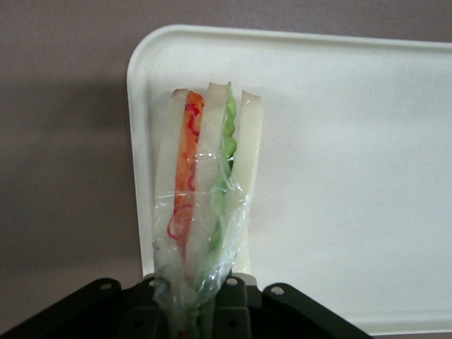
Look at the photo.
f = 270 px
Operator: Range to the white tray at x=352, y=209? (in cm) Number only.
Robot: 22.9
